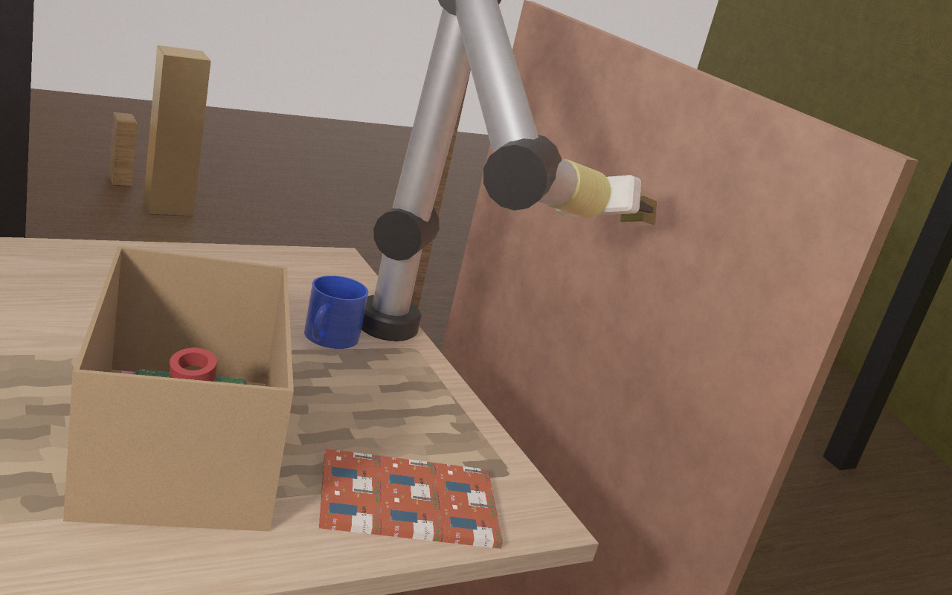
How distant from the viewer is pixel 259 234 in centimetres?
389.3

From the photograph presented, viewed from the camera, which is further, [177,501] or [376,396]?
[376,396]

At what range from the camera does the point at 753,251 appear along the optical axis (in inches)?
47.25

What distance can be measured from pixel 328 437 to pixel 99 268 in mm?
528

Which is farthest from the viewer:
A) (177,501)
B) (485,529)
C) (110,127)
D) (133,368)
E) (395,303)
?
(110,127)

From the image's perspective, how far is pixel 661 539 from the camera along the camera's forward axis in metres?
1.353

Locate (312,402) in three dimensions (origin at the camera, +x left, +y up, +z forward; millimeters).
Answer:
(213, -137, 1224)

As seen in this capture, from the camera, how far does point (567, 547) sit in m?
1.069

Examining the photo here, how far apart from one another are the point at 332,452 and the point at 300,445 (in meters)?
0.045

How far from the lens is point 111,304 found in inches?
42.72

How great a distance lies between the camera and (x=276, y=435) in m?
0.929

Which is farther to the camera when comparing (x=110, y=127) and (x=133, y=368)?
(x=110, y=127)

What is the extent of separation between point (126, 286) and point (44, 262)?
35.7 cm

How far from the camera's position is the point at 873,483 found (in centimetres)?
311.9

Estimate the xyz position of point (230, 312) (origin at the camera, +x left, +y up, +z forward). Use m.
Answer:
(0.308, -0.018, 1.181)

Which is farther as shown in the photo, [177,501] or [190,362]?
[190,362]

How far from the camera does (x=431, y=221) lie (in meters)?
1.404

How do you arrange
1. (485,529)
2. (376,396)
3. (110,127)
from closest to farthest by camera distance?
(485,529), (376,396), (110,127)

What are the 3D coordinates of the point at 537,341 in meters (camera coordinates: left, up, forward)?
(-0.107, -0.077, 1.641)

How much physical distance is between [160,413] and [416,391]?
0.471 meters

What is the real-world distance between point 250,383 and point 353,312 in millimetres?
198

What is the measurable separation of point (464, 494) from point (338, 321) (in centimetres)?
37.0

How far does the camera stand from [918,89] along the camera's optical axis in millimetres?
3794
